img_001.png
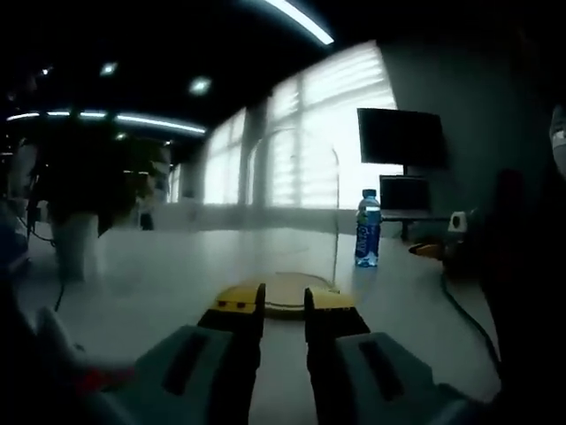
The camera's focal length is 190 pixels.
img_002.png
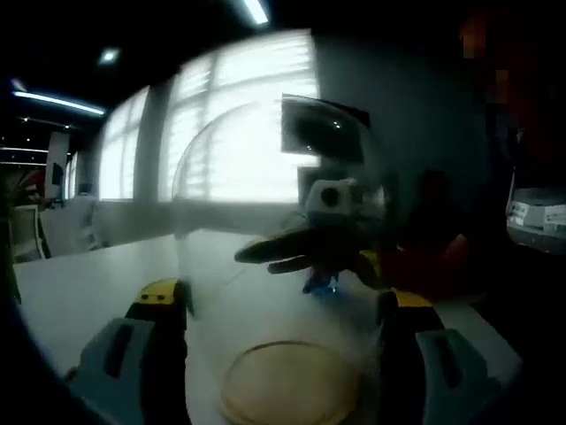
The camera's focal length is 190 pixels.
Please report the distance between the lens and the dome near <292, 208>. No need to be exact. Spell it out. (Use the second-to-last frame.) Two hundred seventy-one millimetres.
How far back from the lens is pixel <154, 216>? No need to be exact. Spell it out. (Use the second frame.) One thousand seven hundred fifty millimetres.
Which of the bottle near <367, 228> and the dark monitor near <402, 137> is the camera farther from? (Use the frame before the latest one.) The dark monitor.
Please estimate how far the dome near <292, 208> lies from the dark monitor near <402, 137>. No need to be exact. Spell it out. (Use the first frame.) One thousand one hundred twenty-seven millimetres.
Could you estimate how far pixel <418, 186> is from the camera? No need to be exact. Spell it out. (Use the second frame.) One thousand one hundred sixty-eight millimetres.
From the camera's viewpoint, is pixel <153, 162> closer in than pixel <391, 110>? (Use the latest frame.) Nope.
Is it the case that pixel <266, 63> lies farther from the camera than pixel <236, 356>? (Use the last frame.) Yep.
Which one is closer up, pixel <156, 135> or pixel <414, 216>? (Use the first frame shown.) Pixel <414, 216>.
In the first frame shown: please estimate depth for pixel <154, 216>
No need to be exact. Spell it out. One thousand forty-four millimetres.
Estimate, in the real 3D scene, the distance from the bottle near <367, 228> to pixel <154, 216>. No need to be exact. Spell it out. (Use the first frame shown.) One thousand two hundred sixty-seven millimetres.
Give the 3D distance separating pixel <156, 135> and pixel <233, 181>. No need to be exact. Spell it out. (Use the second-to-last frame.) Two thousand six hundred forty-eight millimetres.
